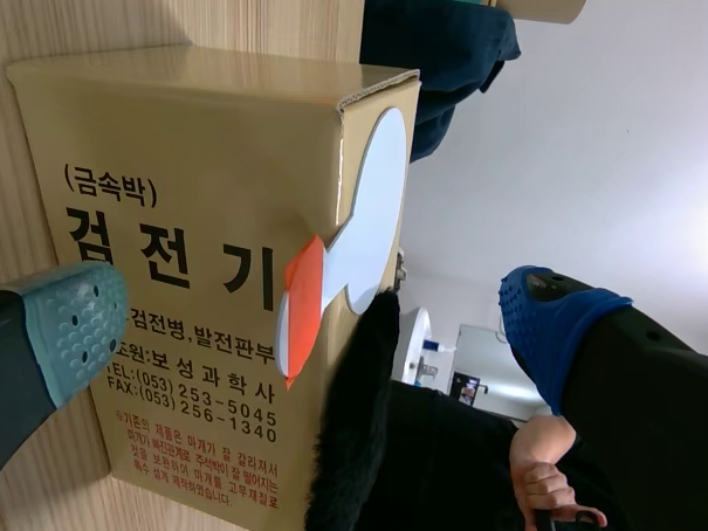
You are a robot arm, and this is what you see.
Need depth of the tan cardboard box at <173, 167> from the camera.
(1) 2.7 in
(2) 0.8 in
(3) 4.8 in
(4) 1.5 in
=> 3
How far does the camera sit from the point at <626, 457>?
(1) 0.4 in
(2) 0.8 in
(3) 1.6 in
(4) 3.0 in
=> 4
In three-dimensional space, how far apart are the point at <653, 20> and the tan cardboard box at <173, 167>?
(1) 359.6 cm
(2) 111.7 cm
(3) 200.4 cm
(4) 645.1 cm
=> 2
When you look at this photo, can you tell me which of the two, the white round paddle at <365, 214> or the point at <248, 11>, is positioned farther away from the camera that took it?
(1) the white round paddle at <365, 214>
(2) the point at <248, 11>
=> 2
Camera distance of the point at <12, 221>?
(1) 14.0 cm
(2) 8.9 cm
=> 1
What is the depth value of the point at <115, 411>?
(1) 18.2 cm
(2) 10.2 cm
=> 1
